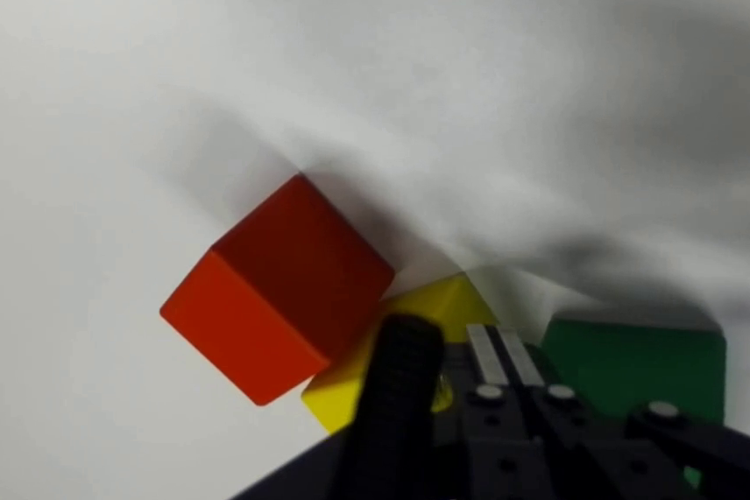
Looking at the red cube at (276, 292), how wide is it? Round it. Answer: around 7cm
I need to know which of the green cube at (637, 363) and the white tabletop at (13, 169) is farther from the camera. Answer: the white tabletop
